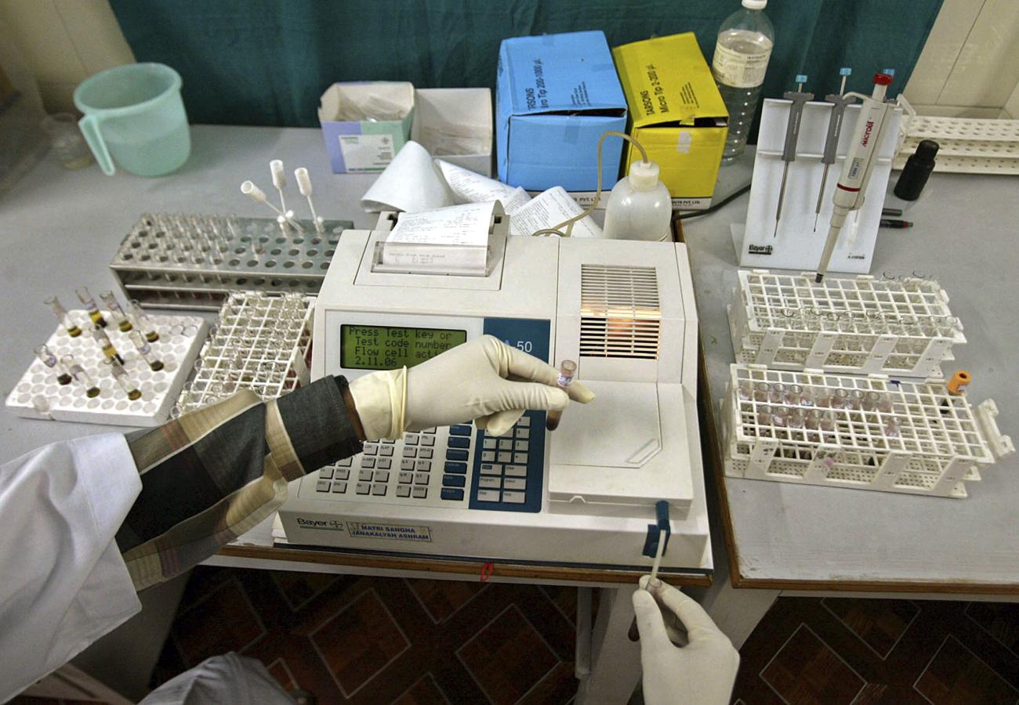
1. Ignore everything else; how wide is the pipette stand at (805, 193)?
approximately 0.201 m
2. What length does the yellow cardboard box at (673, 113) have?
approximately 0.215 m
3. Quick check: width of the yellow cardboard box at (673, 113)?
approximately 0.120 m
